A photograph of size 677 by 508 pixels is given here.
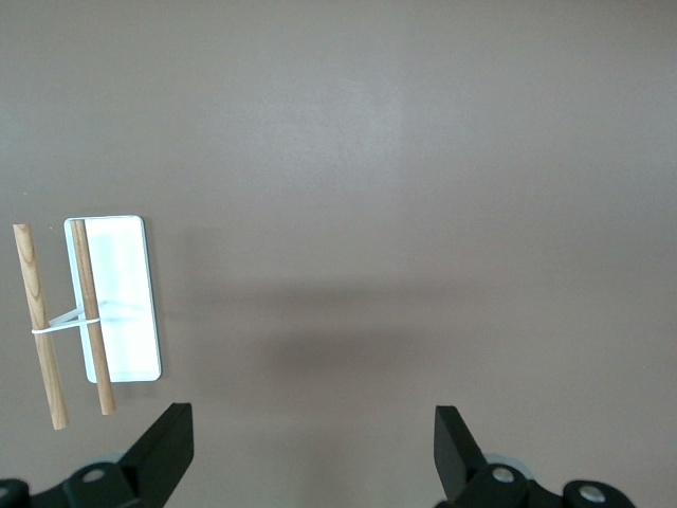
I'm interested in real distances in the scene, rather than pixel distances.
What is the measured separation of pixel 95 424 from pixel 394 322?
18.54 inches

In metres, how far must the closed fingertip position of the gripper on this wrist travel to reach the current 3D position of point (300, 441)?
0.49

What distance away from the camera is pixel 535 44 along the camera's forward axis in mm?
520

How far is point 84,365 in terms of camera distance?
1.947 feet

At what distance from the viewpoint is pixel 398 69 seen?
1.726ft

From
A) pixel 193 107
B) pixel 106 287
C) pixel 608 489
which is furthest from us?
pixel 106 287

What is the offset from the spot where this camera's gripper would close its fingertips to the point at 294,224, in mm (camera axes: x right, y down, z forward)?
(-54, -108, 394)

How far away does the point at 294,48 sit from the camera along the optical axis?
1.714 ft

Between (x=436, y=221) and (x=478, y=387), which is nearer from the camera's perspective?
(x=436, y=221)

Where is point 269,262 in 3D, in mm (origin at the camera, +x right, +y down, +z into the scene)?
(-100, 6, 567)

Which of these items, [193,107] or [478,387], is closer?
[193,107]

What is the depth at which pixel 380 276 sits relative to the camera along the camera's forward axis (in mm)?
569

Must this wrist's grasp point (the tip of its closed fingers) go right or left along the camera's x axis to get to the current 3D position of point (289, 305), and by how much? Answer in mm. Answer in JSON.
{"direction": "left", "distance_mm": 63}

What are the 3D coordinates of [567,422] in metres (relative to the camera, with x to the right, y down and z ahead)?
(0.334, 0.243, 0.602)

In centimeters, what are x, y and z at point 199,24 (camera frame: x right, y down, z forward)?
(-18.2, -29.8, 51.9)

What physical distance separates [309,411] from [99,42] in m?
0.57

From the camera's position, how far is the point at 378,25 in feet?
1.70

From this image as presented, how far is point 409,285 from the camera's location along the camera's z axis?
57.1 centimetres

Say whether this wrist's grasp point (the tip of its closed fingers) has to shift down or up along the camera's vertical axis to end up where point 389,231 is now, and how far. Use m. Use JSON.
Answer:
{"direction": "up", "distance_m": 0.099}

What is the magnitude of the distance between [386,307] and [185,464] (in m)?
0.45

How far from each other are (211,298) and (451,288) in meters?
0.34

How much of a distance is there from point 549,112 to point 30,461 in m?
0.90

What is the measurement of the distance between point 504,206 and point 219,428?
51.8cm

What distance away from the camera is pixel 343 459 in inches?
24.16

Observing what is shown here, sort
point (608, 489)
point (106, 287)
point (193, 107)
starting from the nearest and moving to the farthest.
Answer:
point (608, 489)
point (193, 107)
point (106, 287)

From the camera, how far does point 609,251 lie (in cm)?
56.2

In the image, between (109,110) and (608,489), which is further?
(109,110)
